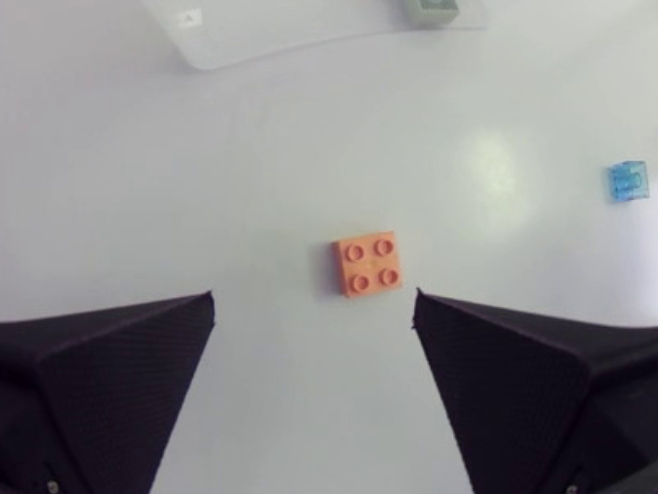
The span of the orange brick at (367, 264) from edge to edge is 4 centimetres.
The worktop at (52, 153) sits 20 centimetres from the camera.
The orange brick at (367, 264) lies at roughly 19 centimetres from the camera.
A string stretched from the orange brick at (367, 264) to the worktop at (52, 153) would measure 21 centimetres.
